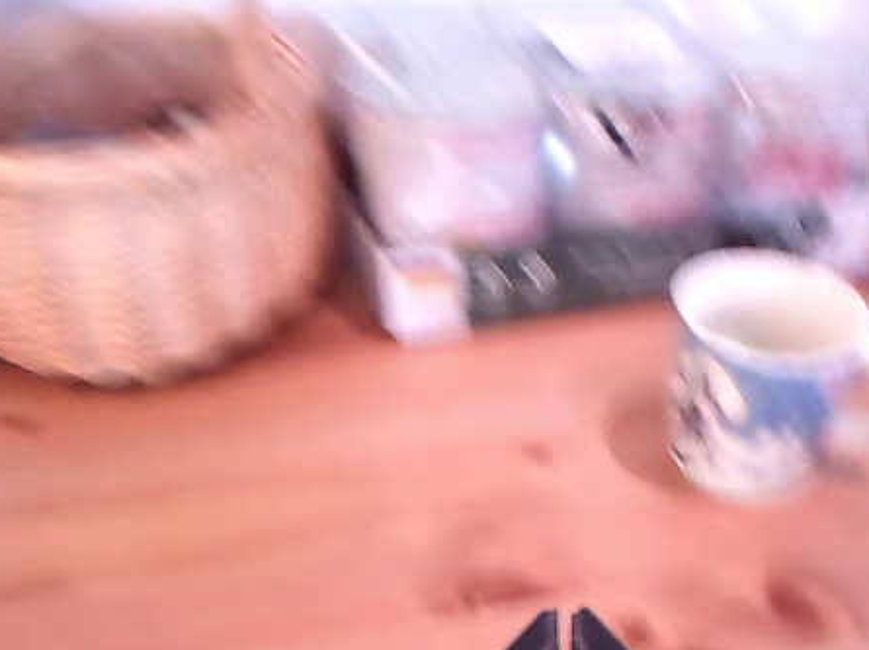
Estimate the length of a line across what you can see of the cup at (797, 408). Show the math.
Real size ≈ 10.7 cm
Opposite edges: (797, 258), (797, 490)
Size in the image = 490 − 258 = 232 px
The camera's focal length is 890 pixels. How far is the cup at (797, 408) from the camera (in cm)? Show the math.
Depth = focal length × real size / size in the image = 890 × 10.7 / 232 = 41.0 cm
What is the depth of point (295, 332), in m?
0.495
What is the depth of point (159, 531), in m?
0.382
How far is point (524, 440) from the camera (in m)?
0.434
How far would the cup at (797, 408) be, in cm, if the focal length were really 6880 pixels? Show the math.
Depth = focal length × real size / size in the image = 6880 × 10.7 / 232 = 317.3 cm
